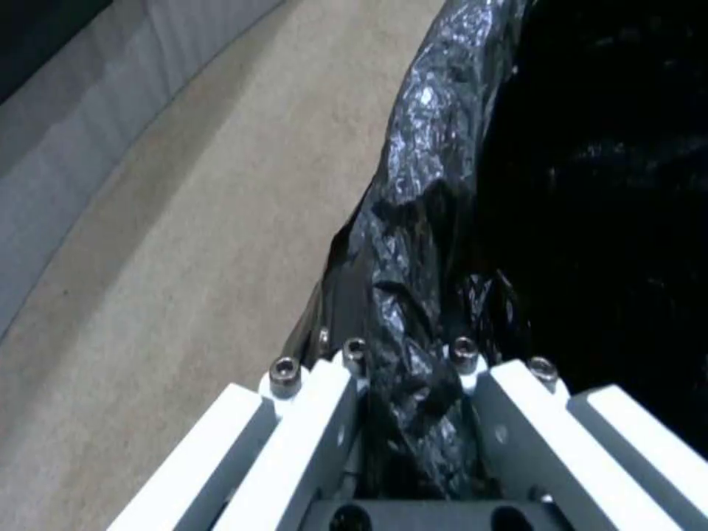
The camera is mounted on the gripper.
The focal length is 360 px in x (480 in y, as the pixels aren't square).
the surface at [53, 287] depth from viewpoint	47 cm
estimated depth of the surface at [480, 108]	13 cm
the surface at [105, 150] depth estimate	53 cm
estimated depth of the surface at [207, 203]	55 cm
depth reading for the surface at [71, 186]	49 cm
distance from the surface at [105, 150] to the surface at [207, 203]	16 cm
